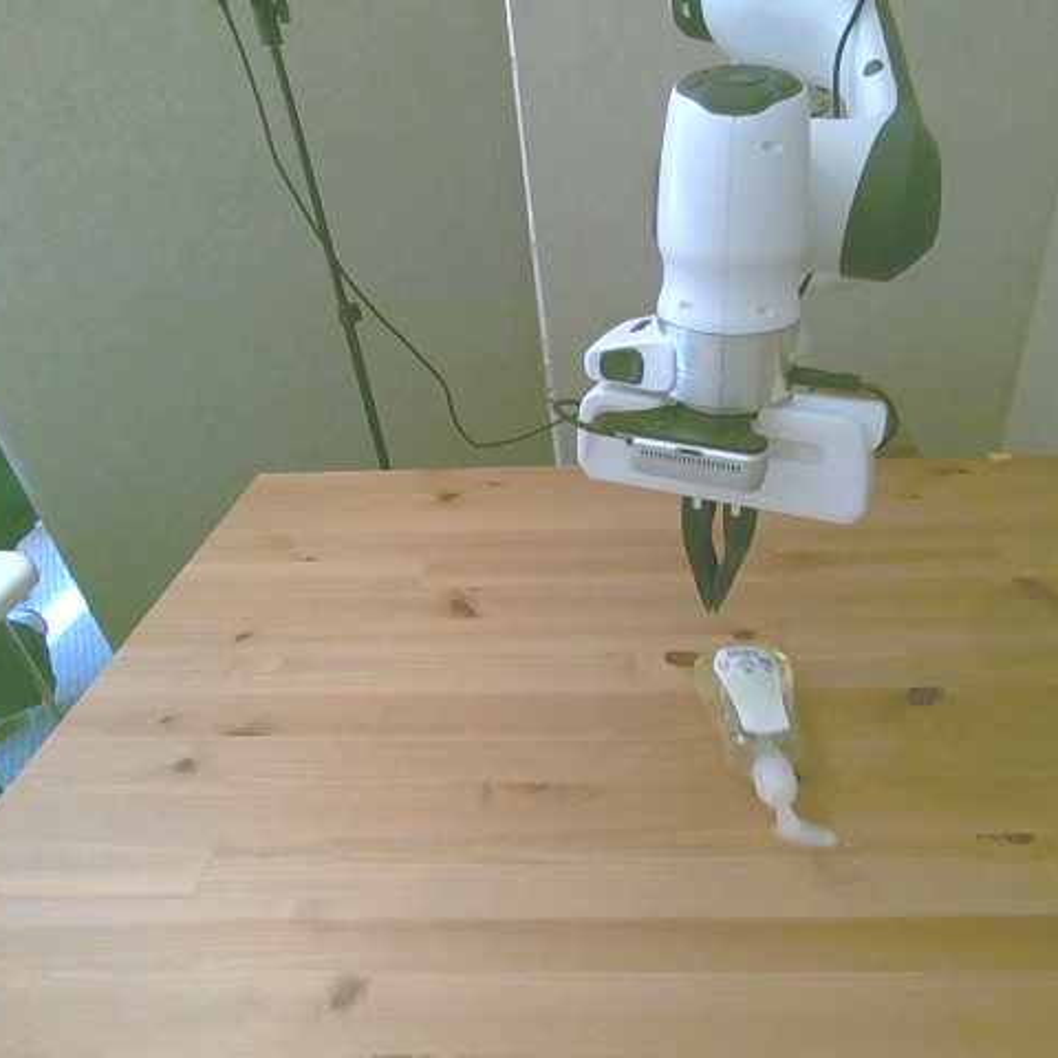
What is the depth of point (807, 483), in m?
0.551
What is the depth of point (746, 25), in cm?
65.7
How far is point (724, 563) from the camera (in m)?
0.614
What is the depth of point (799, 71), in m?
0.669
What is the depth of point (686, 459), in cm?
57.6
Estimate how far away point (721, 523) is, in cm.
59.8
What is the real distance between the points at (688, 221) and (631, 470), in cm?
18.0
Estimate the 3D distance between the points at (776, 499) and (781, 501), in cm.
0.3
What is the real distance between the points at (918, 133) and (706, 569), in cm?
31.0
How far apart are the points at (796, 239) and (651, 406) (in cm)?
13.9
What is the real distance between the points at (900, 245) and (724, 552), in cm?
22.9
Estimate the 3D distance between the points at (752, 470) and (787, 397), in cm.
5.3
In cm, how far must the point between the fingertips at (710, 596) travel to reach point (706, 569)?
3.2
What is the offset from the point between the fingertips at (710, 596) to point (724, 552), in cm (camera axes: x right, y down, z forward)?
0.6, -3.4, -3.7
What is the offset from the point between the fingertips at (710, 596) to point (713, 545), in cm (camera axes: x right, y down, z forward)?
-0.1, -3.8, -3.6
